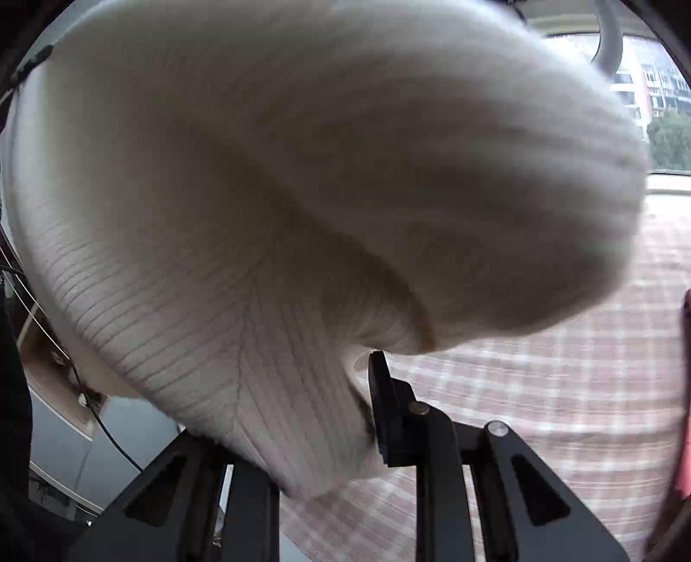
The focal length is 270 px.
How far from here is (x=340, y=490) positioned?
0.933 feet

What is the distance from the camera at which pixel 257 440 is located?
0.205ft

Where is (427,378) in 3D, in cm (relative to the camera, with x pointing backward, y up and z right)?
(-34.4, -12.5, 11.6)

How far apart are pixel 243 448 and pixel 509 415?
0.30 meters

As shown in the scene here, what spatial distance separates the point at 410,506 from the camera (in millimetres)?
225

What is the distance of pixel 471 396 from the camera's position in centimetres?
28.7

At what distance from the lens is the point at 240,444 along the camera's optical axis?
61 millimetres

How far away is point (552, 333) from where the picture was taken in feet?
0.87

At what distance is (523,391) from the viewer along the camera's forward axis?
247 mm

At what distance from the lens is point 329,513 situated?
0.27 metres

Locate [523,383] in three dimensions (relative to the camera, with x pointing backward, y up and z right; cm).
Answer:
(-25.3, -11.5, 21.7)

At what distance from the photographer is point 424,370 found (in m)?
0.35

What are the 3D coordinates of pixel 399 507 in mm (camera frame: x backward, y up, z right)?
(-231, -259, 66)
